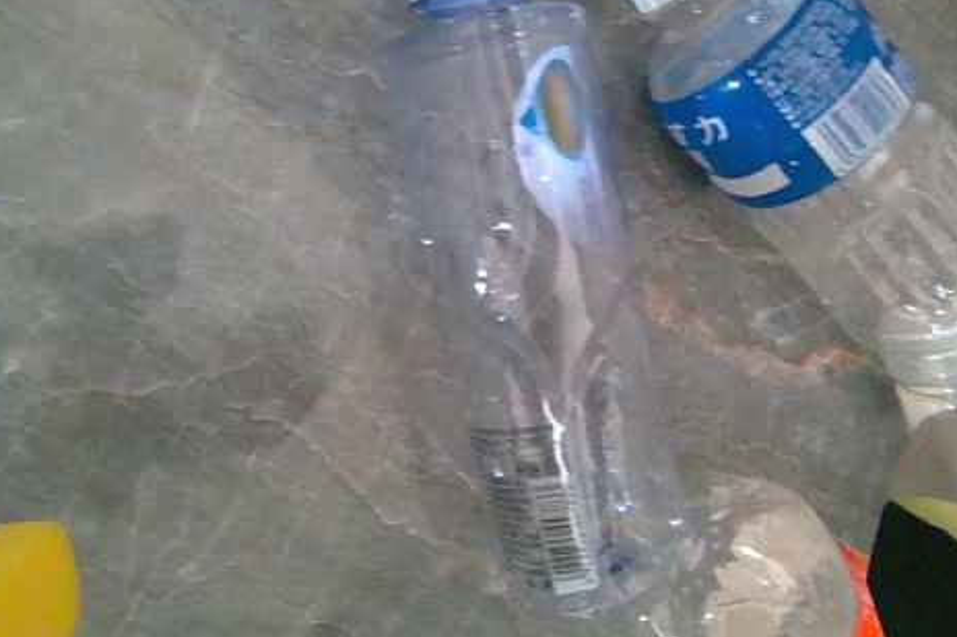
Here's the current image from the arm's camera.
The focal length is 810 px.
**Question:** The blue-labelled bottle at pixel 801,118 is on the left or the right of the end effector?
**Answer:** right

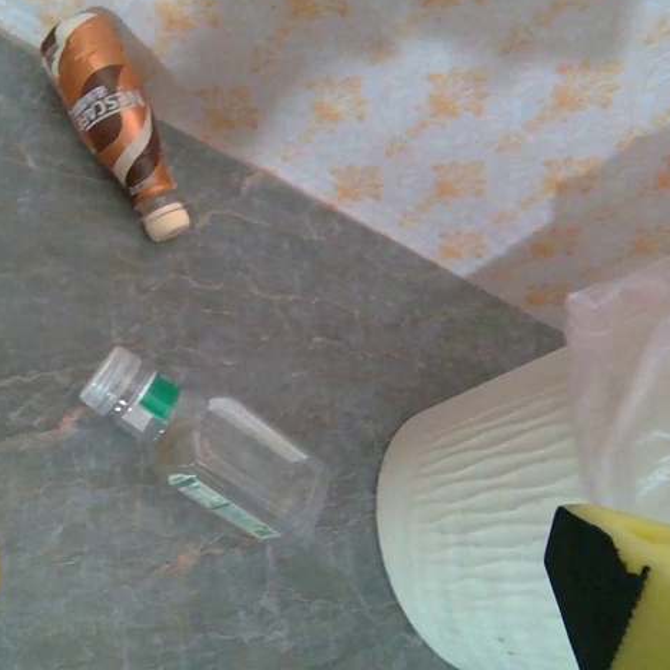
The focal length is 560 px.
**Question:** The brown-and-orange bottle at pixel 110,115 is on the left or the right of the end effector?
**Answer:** left

